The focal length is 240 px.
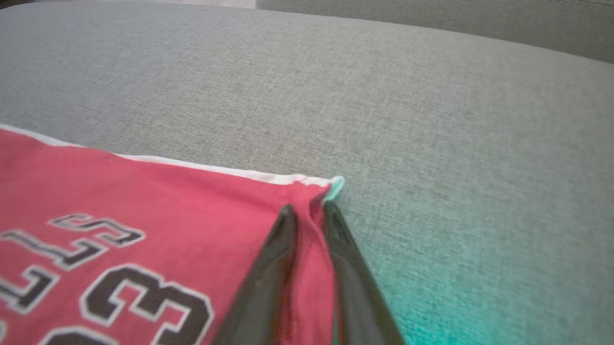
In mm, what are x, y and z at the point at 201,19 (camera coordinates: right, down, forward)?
(-90, -131, 214)

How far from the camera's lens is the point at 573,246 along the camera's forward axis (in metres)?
0.081

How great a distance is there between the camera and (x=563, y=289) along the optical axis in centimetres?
7.3

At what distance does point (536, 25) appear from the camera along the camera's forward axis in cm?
25.6

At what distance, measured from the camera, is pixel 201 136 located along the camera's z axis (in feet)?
0.406

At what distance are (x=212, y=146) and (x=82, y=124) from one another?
0.317 feet

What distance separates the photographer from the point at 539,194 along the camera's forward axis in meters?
0.091

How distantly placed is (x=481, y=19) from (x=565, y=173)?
0.854ft

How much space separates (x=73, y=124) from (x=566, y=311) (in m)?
0.256

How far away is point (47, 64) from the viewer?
0.684ft

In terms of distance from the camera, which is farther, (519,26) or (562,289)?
(519,26)

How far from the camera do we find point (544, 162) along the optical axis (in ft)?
0.324

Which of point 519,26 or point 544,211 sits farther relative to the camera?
point 519,26

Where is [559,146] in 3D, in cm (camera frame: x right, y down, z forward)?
(11.2, -1.2, 10.3)

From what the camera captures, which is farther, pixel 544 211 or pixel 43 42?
pixel 43 42

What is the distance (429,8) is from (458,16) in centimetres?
3.4

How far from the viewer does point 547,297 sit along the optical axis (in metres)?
0.072
